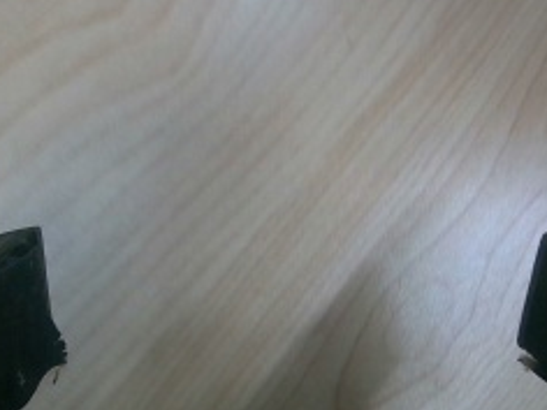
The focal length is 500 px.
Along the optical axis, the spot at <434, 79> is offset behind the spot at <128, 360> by 2.2 cm.
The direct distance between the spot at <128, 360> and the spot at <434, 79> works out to 11.3 cm.
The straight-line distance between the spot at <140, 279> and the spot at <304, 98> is 6.7 cm.
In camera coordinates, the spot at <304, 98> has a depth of 14.3 cm.
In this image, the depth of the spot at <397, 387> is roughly 12.7 cm.
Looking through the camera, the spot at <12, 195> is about 13.2 cm away.
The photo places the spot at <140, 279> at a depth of 12.9 cm.
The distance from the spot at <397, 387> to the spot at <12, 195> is 11.3 cm.
